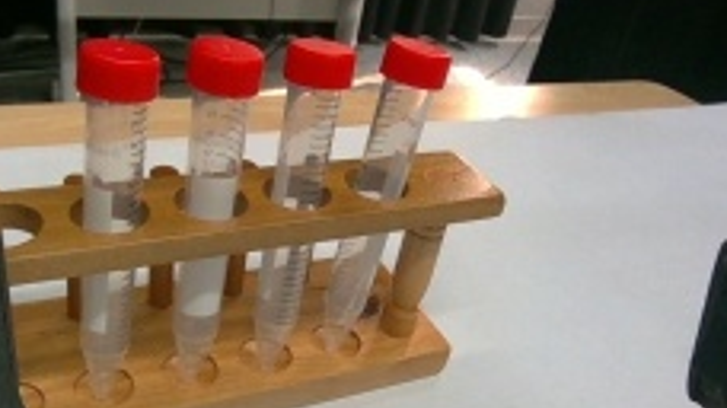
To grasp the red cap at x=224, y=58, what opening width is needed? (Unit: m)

0.020 m.

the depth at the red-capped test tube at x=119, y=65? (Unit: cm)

17.2 cm.

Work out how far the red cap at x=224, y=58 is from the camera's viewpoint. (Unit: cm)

18.6 cm.

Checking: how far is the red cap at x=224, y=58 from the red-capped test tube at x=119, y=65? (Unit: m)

0.029 m.

